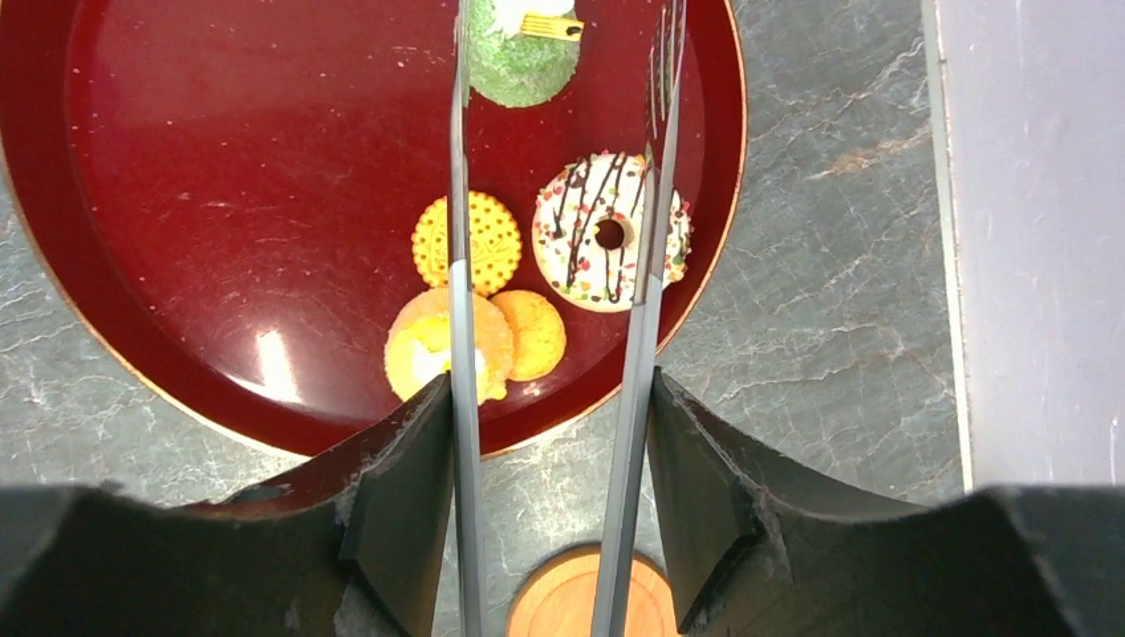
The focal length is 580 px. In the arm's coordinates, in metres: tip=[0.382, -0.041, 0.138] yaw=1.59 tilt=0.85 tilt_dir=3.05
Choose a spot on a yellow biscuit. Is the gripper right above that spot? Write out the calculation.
Yellow biscuit: at (532, 317)
Spot straight below the gripper: (524, 346)
Error right in the picture ≈ 0.003 m
Error up in the picture ≈ 0.013 m
Picture right, in the arm's axes = (cos(yaw), sin(yaw)) = (cos(1.59), sin(1.59)) = (-0.019, 1.000)
Picture up, in the arm's axes = (-sin(yaw), cos(yaw)) = (-1.000, -0.019)
Move = error right * picture right + error up * picture up = 0.003 * (-0.019, 1.000) + 0.013 * (-1.000, -0.019) = (-0.013, 0.003) m
New position = tip + move = (0.382, -0.041) + (-0.013, 0.003) = (0.369, -0.038) m
Distance to move = sqrt((-0.013)^2 + 0.003^2) = 0.013 m
Lined up (within 0.02 m)? 0.013 < 0.02, so yes
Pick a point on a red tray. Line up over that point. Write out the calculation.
Red tray: at (224, 126)
Spot straight below the gripper: (524, 346)
Error right in the picture ≈ -0.130 m
Error up in the picture ≈ 0.098 m
Picture right, in the arm's axes = (cos(yaw), sin(yaw)) = (cos(1.59), sin(1.59)) = (-0.019, 1.000)
Picture up, in the arm's axes = (-sin(yaw), cos(yaw)) = (-1.000, -0.019)
Move = error right * picture right + error up * picture up = -0.130 * (-0.019, 1.000) + 0.098 * (-1.000, -0.019) = (-0.096, -0.132) m
New position = tip + move = (0.382, -0.041) + (-0.096, -0.132) = (0.286, -0.173) m
Distance to move = sqrt((-0.096)^2 + (-0.132)^2) = 0.163 m
Lined up before moving (within 0.02 m)? 0.163 >= 0.02, so no
